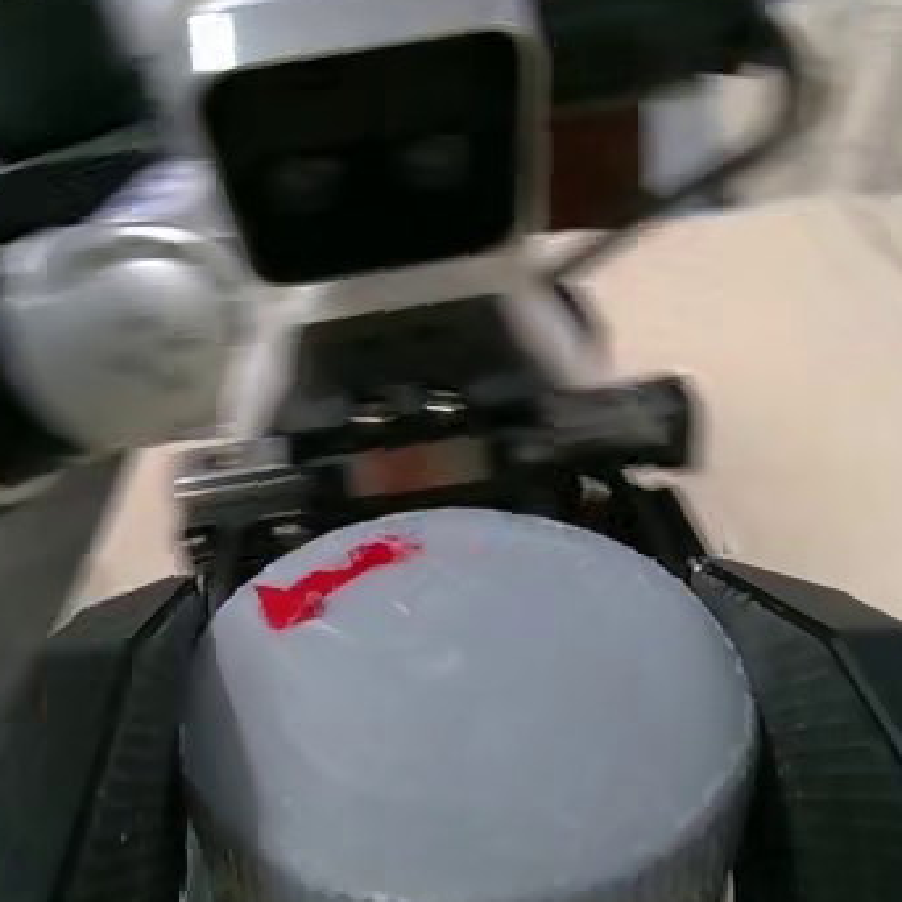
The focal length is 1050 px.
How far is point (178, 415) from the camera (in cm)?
27.5
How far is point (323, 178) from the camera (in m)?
0.133
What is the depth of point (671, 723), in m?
0.079
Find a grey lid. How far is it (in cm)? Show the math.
Location: (470, 763)
Edges: (185, 749), (752, 749)
Size in the image = 752 - 185 = 567 px
Actual size: about 4.3 cm
Distance from the camera = focal length * actual size / size in the image = 1050 * 4.3 / 567 = 8.0 cm
